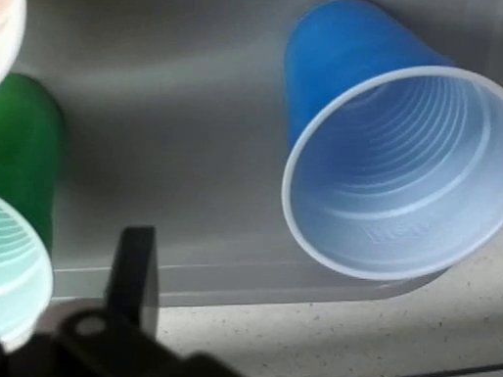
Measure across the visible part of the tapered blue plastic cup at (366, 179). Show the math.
Real size ≈ 9.0 cm
Endpoints: (316, 258), (445, 59)
Size in pixels = √((445 - 316)² + (258 - 59)²) = 237 px
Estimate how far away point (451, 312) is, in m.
0.47
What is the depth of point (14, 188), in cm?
28.0
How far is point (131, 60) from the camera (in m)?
0.36
